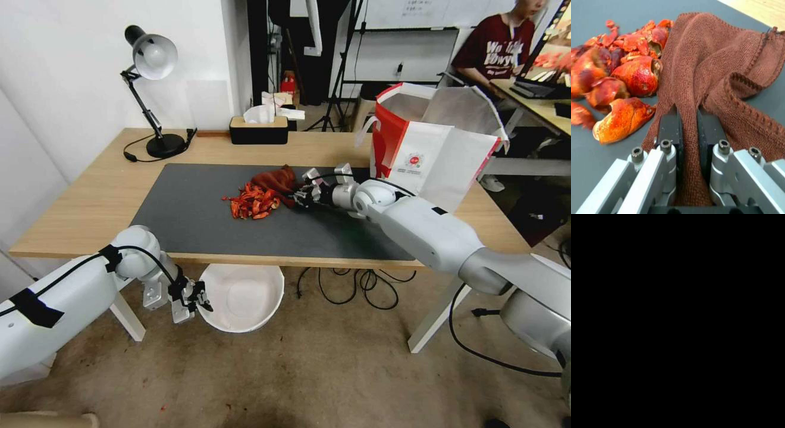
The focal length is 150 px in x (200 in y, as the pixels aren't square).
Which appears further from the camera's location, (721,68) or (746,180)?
(721,68)

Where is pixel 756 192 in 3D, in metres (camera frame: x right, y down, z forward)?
(0.033, 0.027, 0.062)

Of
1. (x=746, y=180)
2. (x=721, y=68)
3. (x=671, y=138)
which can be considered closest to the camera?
(x=746, y=180)

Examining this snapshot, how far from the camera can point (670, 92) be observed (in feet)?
0.459

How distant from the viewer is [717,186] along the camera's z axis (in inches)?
3.53

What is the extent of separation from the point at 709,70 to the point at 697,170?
77 mm

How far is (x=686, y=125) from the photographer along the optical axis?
4.48 inches

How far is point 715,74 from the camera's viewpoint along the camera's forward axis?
5.77 inches

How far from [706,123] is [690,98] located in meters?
0.024

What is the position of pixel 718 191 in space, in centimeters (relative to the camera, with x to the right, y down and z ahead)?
(2.5, 3.9, 9.0)

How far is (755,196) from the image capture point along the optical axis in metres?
0.063

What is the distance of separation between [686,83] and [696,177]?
0.060 meters

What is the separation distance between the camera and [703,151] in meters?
0.098

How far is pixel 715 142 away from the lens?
0.299ft

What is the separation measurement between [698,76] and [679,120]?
4.7 cm

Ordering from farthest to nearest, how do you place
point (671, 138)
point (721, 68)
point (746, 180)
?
point (721, 68)
point (671, 138)
point (746, 180)

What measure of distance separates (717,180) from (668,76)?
0.301 ft

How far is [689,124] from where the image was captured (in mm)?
113

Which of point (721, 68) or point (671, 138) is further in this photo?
point (721, 68)

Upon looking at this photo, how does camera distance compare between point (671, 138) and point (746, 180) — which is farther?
point (671, 138)

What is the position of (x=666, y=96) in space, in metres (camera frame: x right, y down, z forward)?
(-0.012, -0.007, 0.144)

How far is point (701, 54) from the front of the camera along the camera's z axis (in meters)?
0.155
